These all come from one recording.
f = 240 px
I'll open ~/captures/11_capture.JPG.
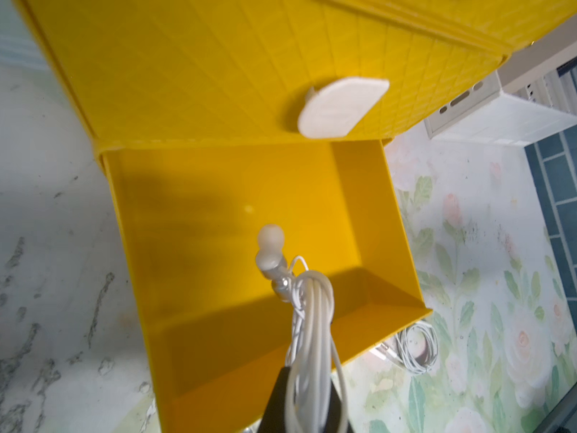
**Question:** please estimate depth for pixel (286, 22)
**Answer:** About 0.07 meters

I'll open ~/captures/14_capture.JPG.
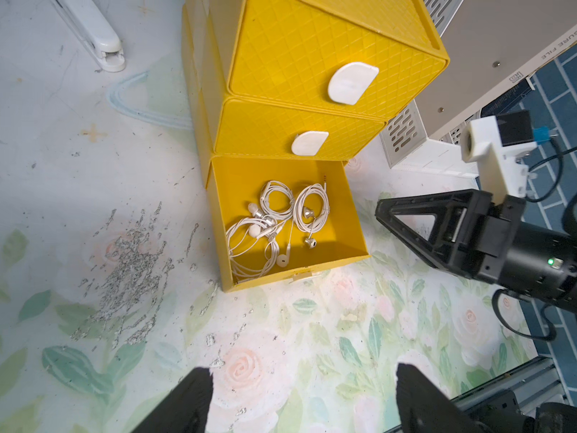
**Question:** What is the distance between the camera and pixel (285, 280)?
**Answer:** About 0.32 meters

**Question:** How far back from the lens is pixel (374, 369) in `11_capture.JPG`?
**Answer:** About 0.22 meters

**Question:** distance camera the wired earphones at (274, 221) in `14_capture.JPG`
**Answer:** About 0.32 meters

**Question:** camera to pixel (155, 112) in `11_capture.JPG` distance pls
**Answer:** About 0.09 meters

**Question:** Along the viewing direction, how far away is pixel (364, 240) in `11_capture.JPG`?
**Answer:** About 0.23 meters

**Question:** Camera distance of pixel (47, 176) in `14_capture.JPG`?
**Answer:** About 0.26 meters

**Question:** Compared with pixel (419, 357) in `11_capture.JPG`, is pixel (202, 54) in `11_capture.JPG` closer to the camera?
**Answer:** Yep

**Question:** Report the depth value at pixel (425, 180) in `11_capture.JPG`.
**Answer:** About 0.32 meters

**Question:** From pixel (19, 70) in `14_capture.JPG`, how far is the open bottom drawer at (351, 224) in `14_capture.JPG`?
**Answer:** About 0.41 meters

